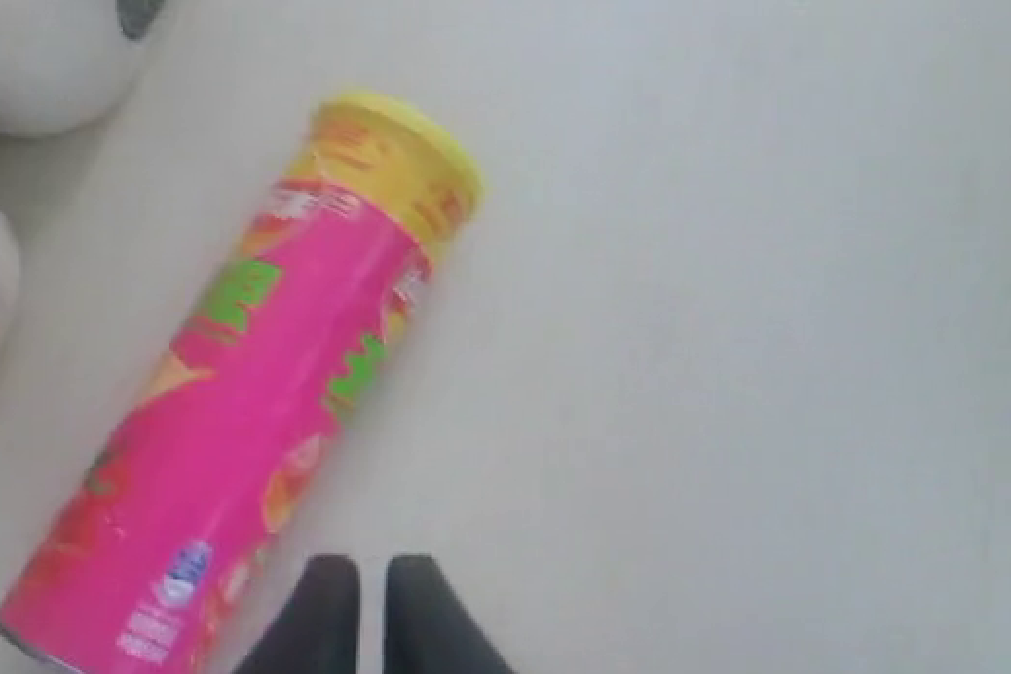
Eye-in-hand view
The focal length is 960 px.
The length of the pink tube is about 8 inches.
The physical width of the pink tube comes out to 2 inches.
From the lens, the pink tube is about 11 inches away.
